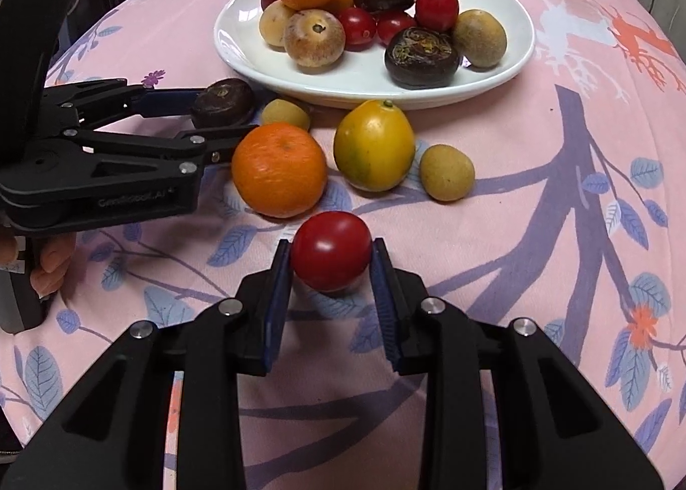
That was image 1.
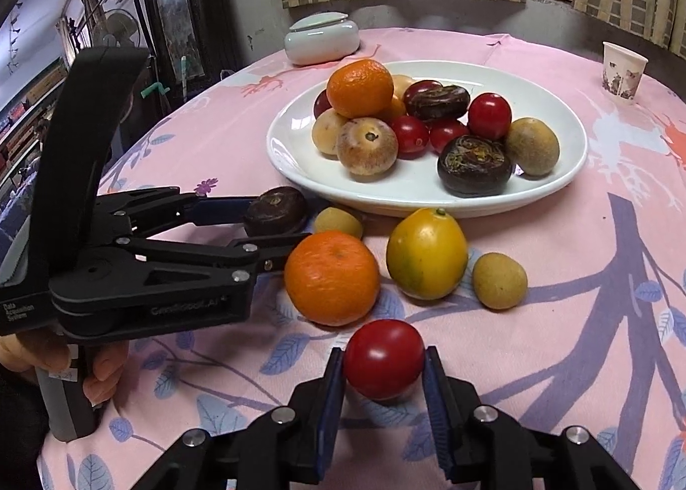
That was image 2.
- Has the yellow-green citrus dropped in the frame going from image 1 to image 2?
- Yes
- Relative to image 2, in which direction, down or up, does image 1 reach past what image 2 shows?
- Down
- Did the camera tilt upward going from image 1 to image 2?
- Yes
